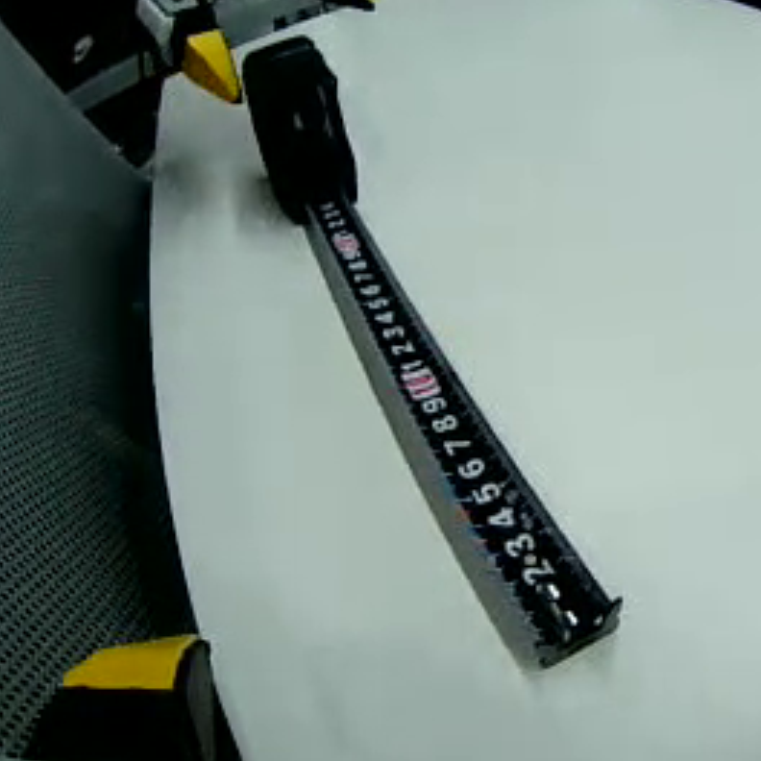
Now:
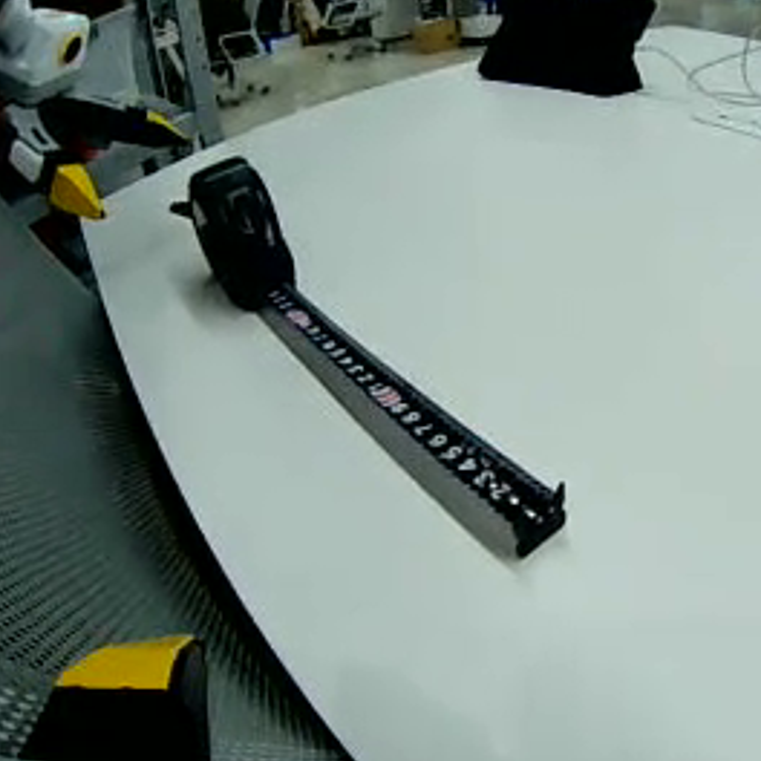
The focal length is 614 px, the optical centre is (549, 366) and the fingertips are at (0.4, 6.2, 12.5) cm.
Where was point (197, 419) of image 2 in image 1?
[206, 355]
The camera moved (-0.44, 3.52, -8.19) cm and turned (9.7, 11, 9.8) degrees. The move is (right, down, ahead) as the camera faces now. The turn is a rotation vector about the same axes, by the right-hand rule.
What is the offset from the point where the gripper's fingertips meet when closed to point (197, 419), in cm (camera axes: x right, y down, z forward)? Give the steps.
In image 1: (206, 355)
Lens distortion: large, but it mostly cancels out here
Corrected for the turn = (206, 355) rotated by (-9.7, -11, -9.8) degrees = (34, 546)
Shift in x = 34 - 197 = -163 px
Pixels from centre = 34 - 549 = -515 px
Depth = (focal length × move right - pixels from centre × move ahead) / shift = (614 × (-0.44) - (-515) × (-8.19)) / (-163) = (-270.16 - 4217.85) / (-163) = -4488.01 / (-163) = 27.5 cm
Right of the camera ≈ -17.9 cm
Down from the camera ≈ 2.7 cm
Offset = (right, down, depth) - fingertips = (-17.9, 2.7, 27.5) - (0.4, 6.2, 12.5) = (-18.3, -3.5, 15.0) cm
Would closing now pinch that exact spot? no
